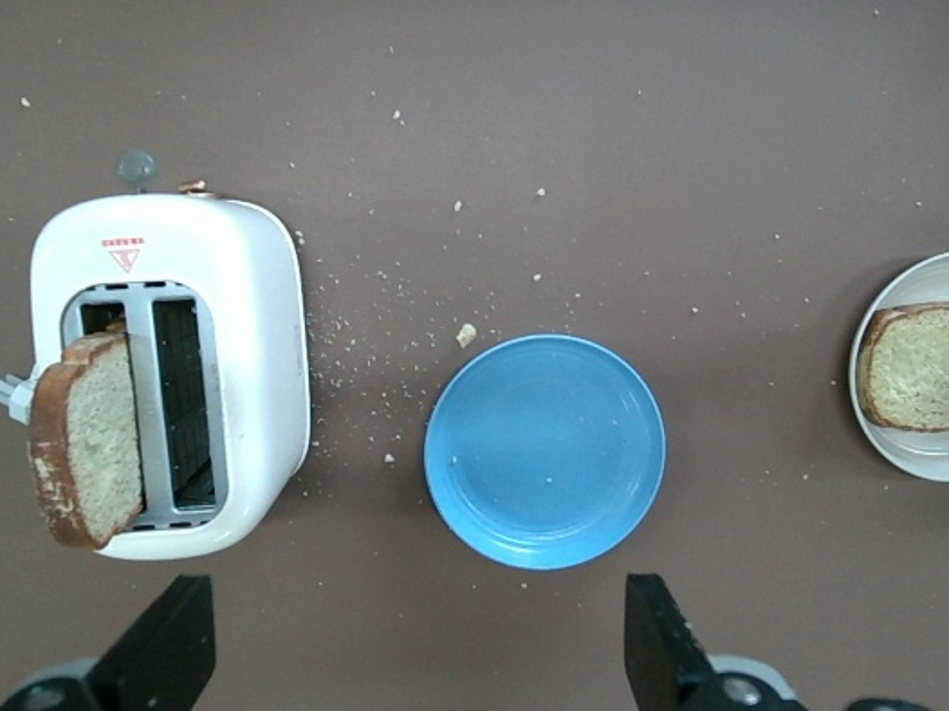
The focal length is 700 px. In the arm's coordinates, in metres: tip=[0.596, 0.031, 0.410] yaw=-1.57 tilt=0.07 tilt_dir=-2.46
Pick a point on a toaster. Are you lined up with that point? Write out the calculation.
Toaster: pixel (197, 267)
Spot straight below the gripper: (433, 331)
Offset right in the picture ≈ -0.133 m
Offset up in the picture ≈ 0.065 m
Picture right, in the arm's axes = (cos(yaw), sin(yaw)) = (cos(-1.57), sin(-1.57)) = (0.001, -1.000)
Picture up, in the arm's axes = (-sin(yaw), cos(yaw)) = (1.000, 0.001)
Move = offset right * picture right + offset up * picture up = -0.133 * (0.001, -1.000) + 0.065 * (1.000, 0.001) = (0.065, 0.133) m
New position = tip + move = (0.596, 0.031) + (0.065, 0.133) = (0.661, 0.164) m
Distance to move = sqrt(0.065^2 + 0.133^2) = 0.148 m
Lined up (within 0.02 m)? 0.148 >= 0.02, so no
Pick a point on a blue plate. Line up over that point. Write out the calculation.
Blue plate: pixel (545, 430)
Spot straight below the gripper: (433, 331)
Offset right in the picture ≈ 0.092 m
Offset up in the picture ≈ -0.086 m
Picture right, in the arm's axes = (cos(yaw), sin(yaw)) = (cos(-1.57), sin(-1.57)) = (0.001, -1.000)
Picture up, in the arm's axes = (-sin(yaw), cos(yaw)) = (1.000, 0.001)
Move = offset right * picture right + offset up * picture up = 0.092 * (0.001, -1.000) + (-0.086) * (1.000, 0.001) = (-0.086, -0.092) m
New position = tip + move = (0.596, 0.031) + (-0.086, -0.092) = (0.510, -0.061) m
Distance to move = sqrt((-0.086)^2 + (-0.092)^2) = 0.126 m
Lined up already (within 0.02 m)? 0.126 >= 0.02, so no
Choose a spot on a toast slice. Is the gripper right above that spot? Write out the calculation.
Toast slice: pixel (85, 433)
Spot straight below the gripper: (433, 331)
Offset right in the picture ≈ -0.178 m
Offset up in the picture ≈ -0.016 m
Picture right, in the arm's axes = (cos(yaw), sin(yaw)) = (cos(-1.57), sin(-1.57)) = (0.001, -1.000)
Picture up, in the arm's axes = (-sin(yaw), cos(yaw)) = (1.000, 0.001)
Move = offset right * picture right + offset up * picture up = -0.178 * (0.001, -1.000) + (-0.016) * (1.000, 0.001) = (-0.016, 0.178) m
New position = tip + move = (0.596, 0.031) + (-0.016, 0.178) = (0.580, 0.209) m
Distance to move = sqrt((-0.016)^2 + 0.178^2) = 0.179 m
Lined up (within 0.02 m)? 0.179 >= 0.02, so no
